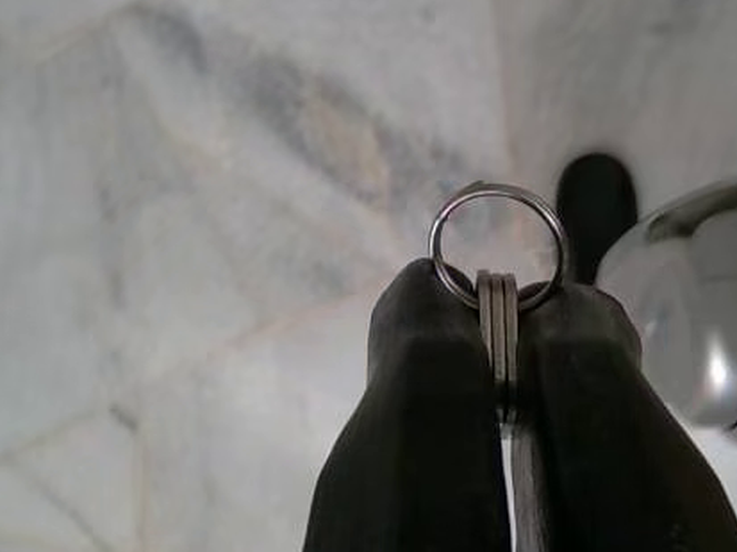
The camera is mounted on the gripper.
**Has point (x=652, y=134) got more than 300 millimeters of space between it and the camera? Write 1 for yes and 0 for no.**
1

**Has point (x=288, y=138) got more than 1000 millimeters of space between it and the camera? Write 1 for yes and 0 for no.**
0

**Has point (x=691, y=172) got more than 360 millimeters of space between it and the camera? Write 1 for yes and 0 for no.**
1

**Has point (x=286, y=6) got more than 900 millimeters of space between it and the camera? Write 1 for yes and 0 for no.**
0

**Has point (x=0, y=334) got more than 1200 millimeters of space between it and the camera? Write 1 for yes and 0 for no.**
0

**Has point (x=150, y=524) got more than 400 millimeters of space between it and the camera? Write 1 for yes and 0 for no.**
1

